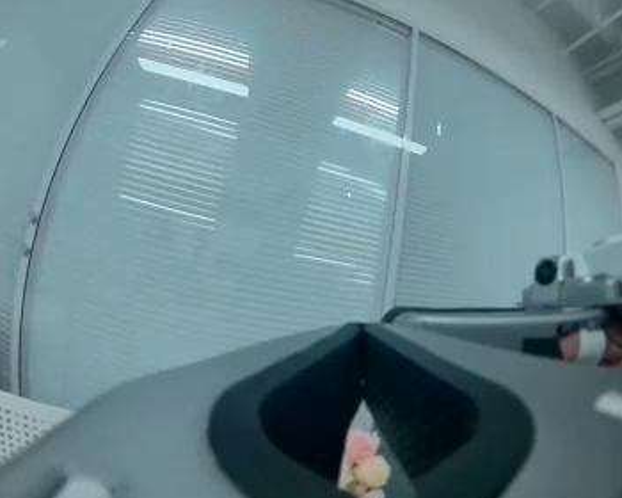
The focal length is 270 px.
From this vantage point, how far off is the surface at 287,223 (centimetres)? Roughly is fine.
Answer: The depth is 84 centimetres.
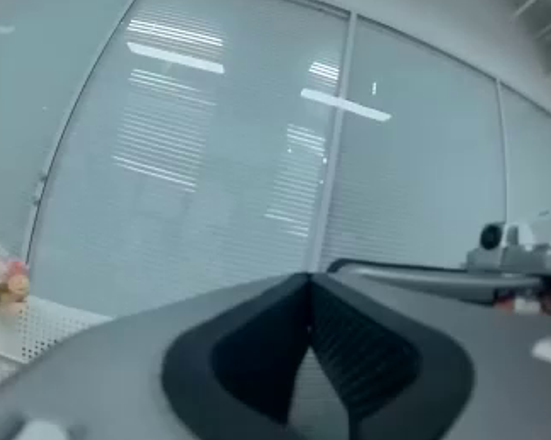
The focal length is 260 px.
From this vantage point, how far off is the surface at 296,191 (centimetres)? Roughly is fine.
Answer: The depth is 104 centimetres.
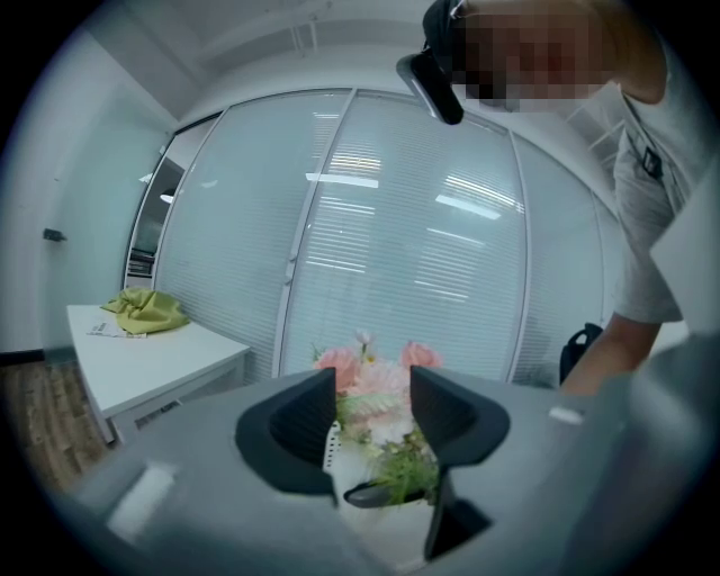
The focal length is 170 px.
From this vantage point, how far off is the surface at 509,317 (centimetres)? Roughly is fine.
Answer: The depth is 70 centimetres.
